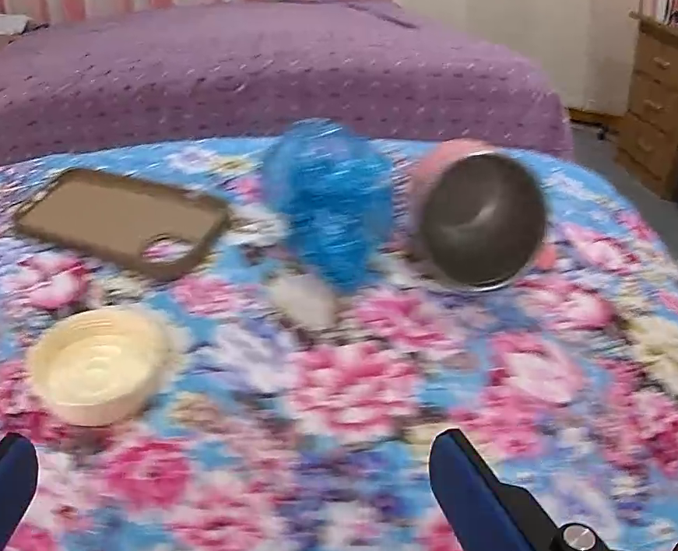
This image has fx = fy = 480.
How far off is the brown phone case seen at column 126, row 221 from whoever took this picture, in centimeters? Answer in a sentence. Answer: From the viewpoint of this photo, the brown phone case seen at column 126, row 221 is 28.2 cm away.
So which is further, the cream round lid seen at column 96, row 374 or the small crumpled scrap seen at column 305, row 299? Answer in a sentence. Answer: When the cream round lid seen at column 96, row 374 and the small crumpled scrap seen at column 305, row 299 are compared by camera distance, the farther is the small crumpled scrap.
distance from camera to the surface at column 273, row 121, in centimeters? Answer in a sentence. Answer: Looking through the camera, the surface at column 273, row 121 is about 88.1 cm away.
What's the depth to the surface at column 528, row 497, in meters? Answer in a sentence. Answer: Measured from the camera, the surface at column 528, row 497 is 0.084 m away.
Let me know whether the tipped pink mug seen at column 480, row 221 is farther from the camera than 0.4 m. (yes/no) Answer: No
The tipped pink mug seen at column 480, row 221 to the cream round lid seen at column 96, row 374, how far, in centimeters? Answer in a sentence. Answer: The vector from the tipped pink mug seen at column 480, row 221 to the cream round lid seen at column 96, row 374 has a length of 23.5 cm.
